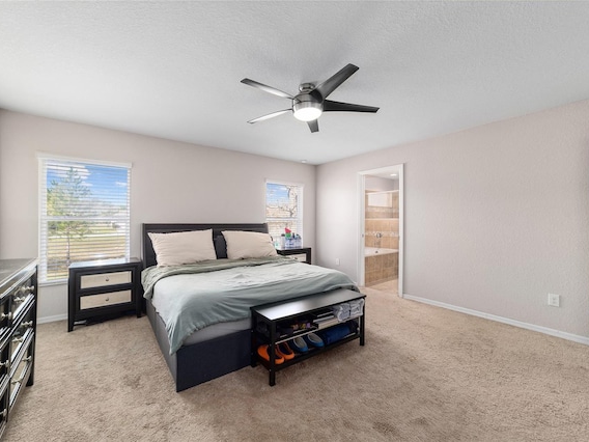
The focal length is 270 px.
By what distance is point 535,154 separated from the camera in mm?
3003

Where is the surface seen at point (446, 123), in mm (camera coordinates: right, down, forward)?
(1909, -1217, 3369)

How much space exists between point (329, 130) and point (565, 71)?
2.24 metres

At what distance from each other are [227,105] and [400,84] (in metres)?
1.70

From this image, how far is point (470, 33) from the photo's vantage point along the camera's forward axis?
175 centimetres

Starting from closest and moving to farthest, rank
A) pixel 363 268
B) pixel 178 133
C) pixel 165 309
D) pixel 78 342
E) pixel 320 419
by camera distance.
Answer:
pixel 320 419
pixel 165 309
pixel 78 342
pixel 178 133
pixel 363 268

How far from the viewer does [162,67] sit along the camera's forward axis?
213 centimetres

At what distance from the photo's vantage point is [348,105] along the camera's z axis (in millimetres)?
2230

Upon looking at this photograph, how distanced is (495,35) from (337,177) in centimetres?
362

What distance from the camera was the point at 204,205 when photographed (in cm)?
429

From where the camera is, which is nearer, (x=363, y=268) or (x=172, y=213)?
(x=172, y=213)

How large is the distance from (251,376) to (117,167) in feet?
10.4

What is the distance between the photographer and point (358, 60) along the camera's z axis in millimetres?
2027

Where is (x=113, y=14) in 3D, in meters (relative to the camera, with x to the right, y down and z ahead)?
(-1.07, -1.22, 1.58)

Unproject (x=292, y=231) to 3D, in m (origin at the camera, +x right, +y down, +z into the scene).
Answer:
(-0.03, 0.23, 5.55)

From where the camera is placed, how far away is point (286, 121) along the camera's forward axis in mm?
3248

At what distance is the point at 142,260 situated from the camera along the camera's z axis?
11.6 feet

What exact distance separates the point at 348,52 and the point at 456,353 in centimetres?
274

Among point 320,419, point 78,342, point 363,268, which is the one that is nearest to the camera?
point 320,419

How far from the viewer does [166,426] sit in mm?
1594

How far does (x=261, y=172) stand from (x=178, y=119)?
1.95m

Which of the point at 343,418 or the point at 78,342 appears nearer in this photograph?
the point at 343,418

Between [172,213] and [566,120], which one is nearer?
[566,120]
